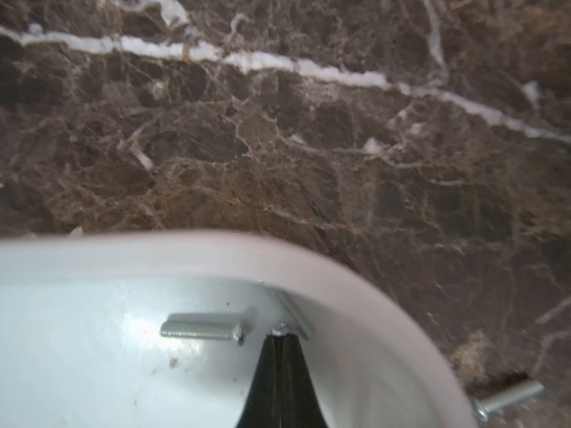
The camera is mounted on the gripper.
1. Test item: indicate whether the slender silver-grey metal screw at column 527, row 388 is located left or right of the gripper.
right
